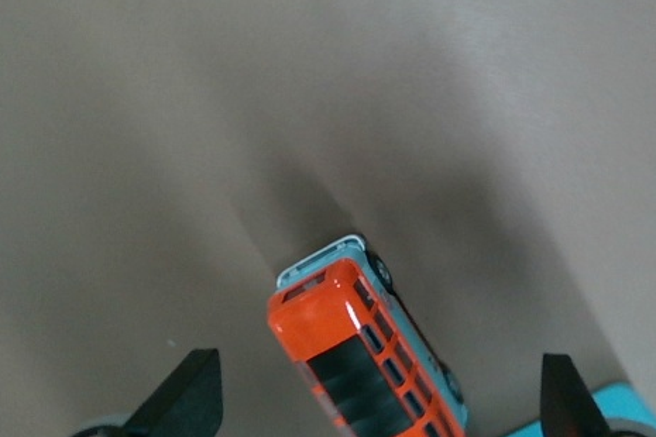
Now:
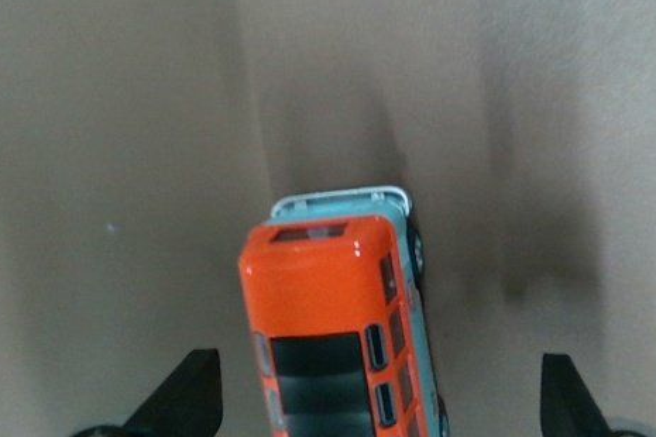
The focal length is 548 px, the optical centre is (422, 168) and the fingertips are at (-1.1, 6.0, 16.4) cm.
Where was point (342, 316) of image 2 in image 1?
[343, 328]
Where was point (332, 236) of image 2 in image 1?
[319, 282]
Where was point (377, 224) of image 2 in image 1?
[344, 263]
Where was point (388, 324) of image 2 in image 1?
[375, 322]
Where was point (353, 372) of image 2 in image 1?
[363, 359]
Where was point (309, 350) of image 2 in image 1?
[331, 357]
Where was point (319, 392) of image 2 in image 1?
[349, 381]
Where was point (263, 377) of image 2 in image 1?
[311, 387]
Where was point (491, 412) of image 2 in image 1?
[479, 356]
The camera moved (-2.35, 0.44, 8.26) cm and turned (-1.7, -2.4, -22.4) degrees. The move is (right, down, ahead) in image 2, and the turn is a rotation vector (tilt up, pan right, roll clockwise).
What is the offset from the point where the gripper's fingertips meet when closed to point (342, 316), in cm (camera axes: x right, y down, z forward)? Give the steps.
Match in image 1: (343, 328)
Lens distortion: small
Without the rotation = (343, 328) rotated by (1.7, 2.4, 22.4) degrees = (315, 273)
Disparity in y = 273 - 316 = -43 px
Pixels from centre = 273 - 168 = 105 px
Depth = (focal length * move down - pixels from centre * move ahead) / disparity = (548 * 0.44 - 105 * 8.26) / (-43) = (241.12 - 867.3) / (-43) = -626.18 / (-43) = 14.6 cm
Right of the camera = (x - centre x) * depth / focal length = (342 - 422) * 14.6 / 548 = -2.1 cm
Down from the camera = (y - centre y) * depth / focal length = (316 - 168) * 14.6 / 548 = 3.9 cm
Offset = (right, down, depth) - fingertips = (-2.1, 3.9, 14.6) - (-1.1, 6.0, 16.4) = (-1.0, -2.1, -1.8) cm
Is that point where the fingertips would close? no
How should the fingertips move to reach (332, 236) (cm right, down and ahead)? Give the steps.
Match in image 1: (319, 282)
Lens distortion: small, but there's too little parallax to triangulate reliably
Depth by eye ~ 15.1 cm
Right of the camera = (x - centre x) * depth / focal length = (332 - 422) * 15.1 / 548 = -2.5 cm
Down from the camera = (y - centre y) * depth / focal length = (236 - 168) * 15.1 / 548 = 1.9 cm
Offset = (right, down, depth) - fingertips = (-2.5, 1.9, 15.1) - (-1.1, 6.0, 16.4) = (-1.4, -4.1, -1.3) cm
Is that point where the fingertips would close? no
